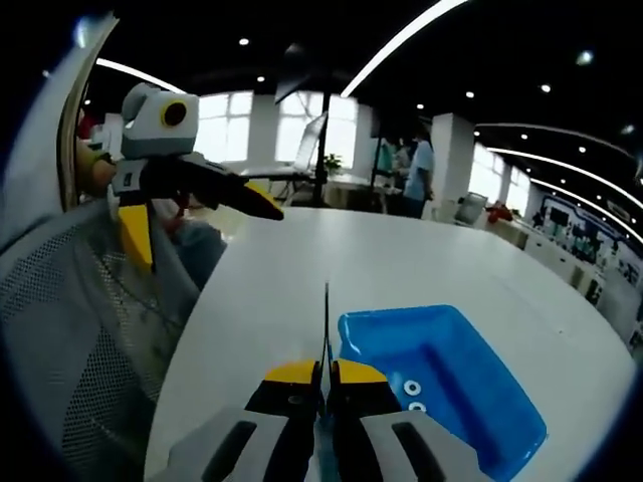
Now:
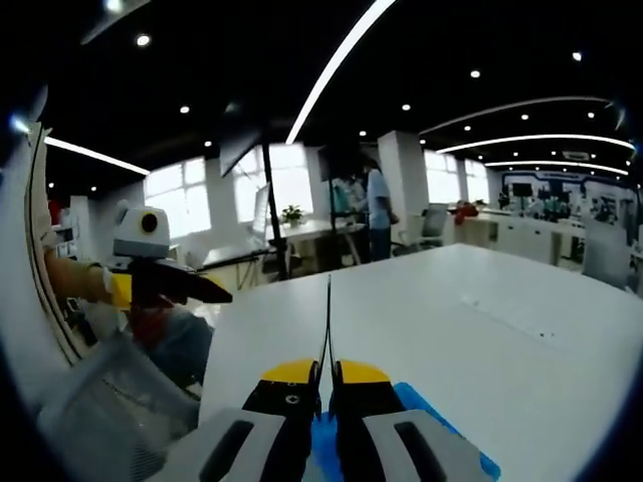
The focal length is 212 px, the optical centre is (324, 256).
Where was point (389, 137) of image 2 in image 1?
[445, 117]
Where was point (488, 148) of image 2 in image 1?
[539, 164]
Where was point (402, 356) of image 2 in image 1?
[431, 297]
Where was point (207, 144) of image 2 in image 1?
[260, 79]
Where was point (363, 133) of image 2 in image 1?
[420, 106]
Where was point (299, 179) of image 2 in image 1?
[347, 131]
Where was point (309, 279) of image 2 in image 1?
[342, 213]
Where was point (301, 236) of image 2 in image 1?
[337, 184]
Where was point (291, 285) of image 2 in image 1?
[323, 214]
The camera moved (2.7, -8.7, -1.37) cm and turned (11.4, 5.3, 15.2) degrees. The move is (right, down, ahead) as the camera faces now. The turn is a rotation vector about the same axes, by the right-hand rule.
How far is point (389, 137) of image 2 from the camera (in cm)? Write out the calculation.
Same point in image 1: (445, 117)
Lens distortion: too large to triangulate
Estimated depth ≈ 348.9 cm
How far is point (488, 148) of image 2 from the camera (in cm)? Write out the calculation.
Same point in image 1: (539, 164)
Lens distortion: too large to triangulate
Estimated depth ≈ 390.1 cm
